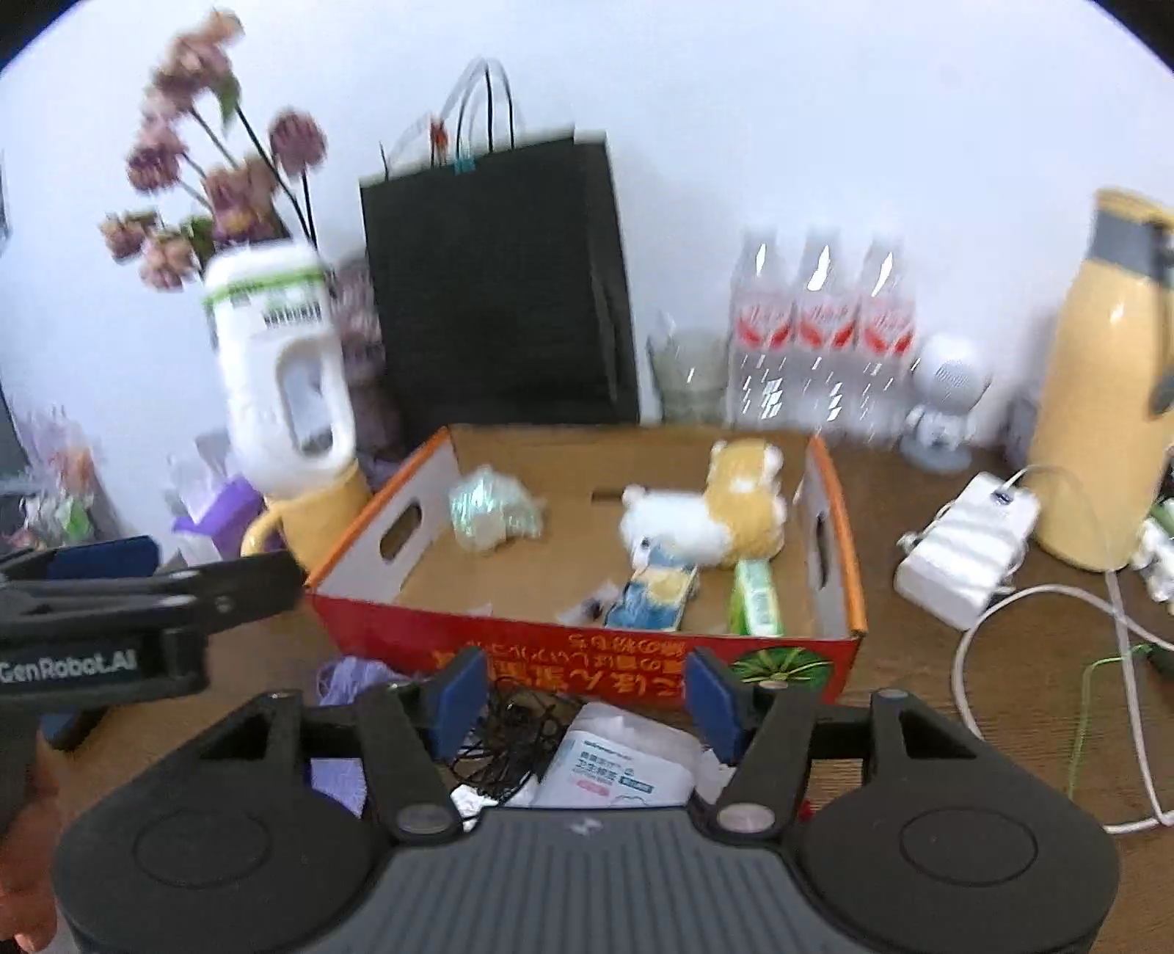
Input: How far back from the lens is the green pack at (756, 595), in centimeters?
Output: 29.5 cm.
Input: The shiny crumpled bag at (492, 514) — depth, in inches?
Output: 16.4 in.
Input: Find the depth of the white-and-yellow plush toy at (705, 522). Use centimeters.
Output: 37.0 cm.
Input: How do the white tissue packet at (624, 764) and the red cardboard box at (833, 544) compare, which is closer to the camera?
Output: The white tissue packet.
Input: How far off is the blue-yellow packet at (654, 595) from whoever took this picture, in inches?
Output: 13.3 in.
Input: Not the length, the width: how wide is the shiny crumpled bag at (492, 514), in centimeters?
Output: 6.7 cm.
